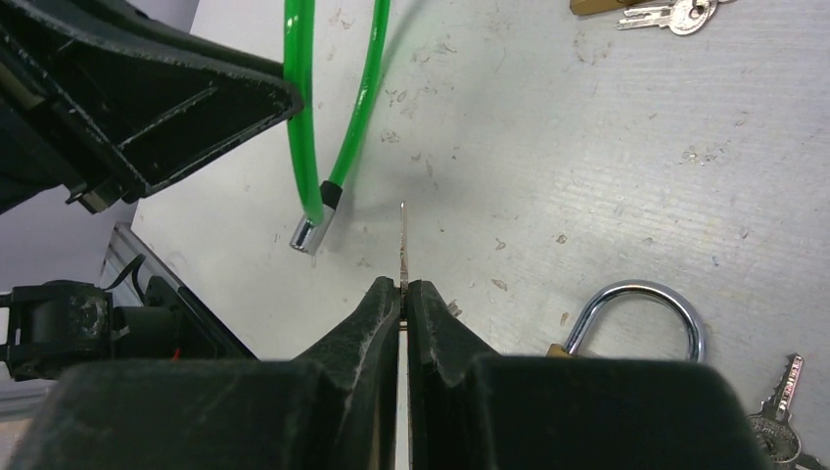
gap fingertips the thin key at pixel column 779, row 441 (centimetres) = 16.3
